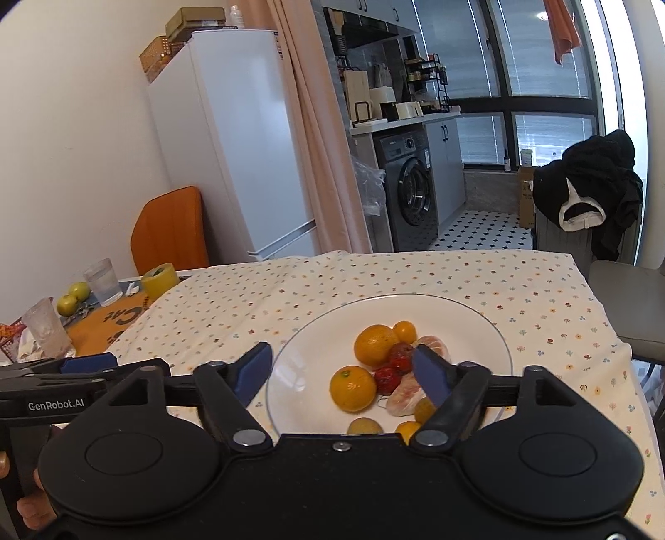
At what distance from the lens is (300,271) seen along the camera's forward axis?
0.501 metres

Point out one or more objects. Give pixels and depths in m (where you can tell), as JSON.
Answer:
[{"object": "clear glass", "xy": [102, 283]}, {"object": "large orange", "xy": [375, 344], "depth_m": 0.270}, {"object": "white plate", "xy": [469, 327], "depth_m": 0.271}, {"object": "yellow tape roll", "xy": [159, 283], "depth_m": 0.551}, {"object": "small yellow-orange fruit", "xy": [404, 331], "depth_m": 0.291}, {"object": "flowered tablecloth", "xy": [416, 274], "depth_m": 0.439}]

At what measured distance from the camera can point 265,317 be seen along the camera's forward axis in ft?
1.368

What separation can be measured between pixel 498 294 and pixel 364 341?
0.192m

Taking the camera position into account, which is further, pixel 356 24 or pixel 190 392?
pixel 356 24

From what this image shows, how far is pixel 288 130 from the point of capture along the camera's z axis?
1.115 meters

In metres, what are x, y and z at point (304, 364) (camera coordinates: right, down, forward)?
(-0.036, 0.086, 0.289)

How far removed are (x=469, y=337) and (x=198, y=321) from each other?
15.31 inches

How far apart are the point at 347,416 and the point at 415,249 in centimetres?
178.6

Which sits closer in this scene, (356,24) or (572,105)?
(356,24)

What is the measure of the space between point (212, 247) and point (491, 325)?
1199mm

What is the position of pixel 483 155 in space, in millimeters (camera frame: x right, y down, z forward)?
(1251, -1057, 2404)

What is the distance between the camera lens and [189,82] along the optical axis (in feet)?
2.786

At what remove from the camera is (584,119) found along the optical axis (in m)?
1.639

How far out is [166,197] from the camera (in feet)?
3.801

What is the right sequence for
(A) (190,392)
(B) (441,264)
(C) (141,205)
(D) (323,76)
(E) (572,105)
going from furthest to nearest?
(E) (572,105)
(C) (141,205)
(D) (323,76)
(B) (441,264)
(A) (190,392)

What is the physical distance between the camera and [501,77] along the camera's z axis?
1.907 metres

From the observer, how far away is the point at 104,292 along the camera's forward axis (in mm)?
601
